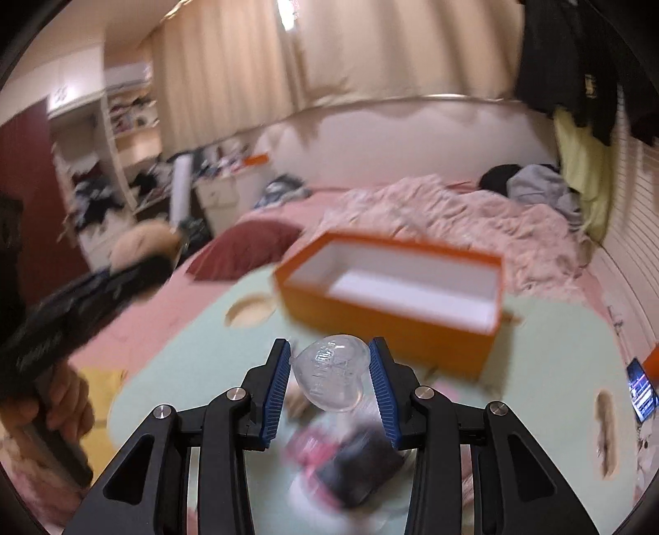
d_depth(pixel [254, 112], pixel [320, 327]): 112.5 cm
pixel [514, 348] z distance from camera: 20.7 cm
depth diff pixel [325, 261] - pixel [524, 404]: 21.1 cm
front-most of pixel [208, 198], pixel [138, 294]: pixel [138, 294]
